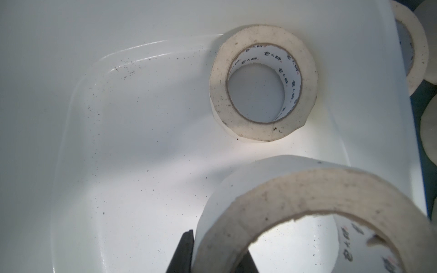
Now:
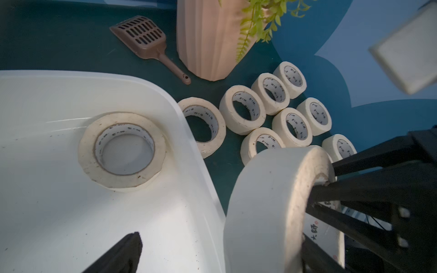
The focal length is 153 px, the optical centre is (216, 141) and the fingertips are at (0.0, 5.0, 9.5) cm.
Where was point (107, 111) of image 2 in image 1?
[246, 23]
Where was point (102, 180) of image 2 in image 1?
[232, 125]
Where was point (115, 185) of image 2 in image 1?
[245, 134]
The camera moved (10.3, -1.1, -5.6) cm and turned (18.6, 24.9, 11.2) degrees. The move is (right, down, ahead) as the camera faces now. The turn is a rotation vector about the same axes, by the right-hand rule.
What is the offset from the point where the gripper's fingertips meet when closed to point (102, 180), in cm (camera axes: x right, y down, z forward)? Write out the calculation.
Match in image 1: (232, 125)
Lens distortion: small
Corrected for the turn = (232, 125) rotated by (-18.6, -24.9, -11.2) degrees = (164, 180)
Parallax in x = 164 - 102 = 62 px
Pixels from centre = 164 - 216 = -52 px
Depth = (focal length × move right - pixels from centre × move ahead) / parallax = (153 × 10.3 - (-52) × (-5.6)) / 62 = (1575.9 - 291.2) / 62 = 1284.7 / 62 = 20.7 cm
Right of the camera ≈ -15.5 cm
Down from the camera ≈ 4.9 cm
Offset = (right, down, depth) - fingertips = (-15.5, 4.9, 20.7) - (0.0, 5.0, 9.5) = (-15.5, -0.1, 11.2) cm
Between the fingers? no
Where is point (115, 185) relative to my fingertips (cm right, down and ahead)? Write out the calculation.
Match in image 1: (245, 134)
Lens distortion: small
Corrected for the turn = (245, 134) rotated by (-18.6, -24.9, -11.2) degrees = (180, 187)
Parallax in x = 180 - 115 = 65 px
Pixels from centre = 180 - 216 = -36 px
Depth = (focal length × move right - pixels from centre × move ahead) / parallax = (153 × 10.3 - (-36) × (-5.6)) / 65 = (1575.9 - 201.6) / 65 = 1374.3 / 65 = 21.1 cm
Right of the camera ≈ -13.9 cm
Down from the camera ≈ 5.7 cm
Offset = (right, down, depth) - fingertips = (-13.9, 5.7, 21.1) - (0.0, 5.0, 9.5) = (-13.9, 0.7, 11.6) cm
Between the fingers? no
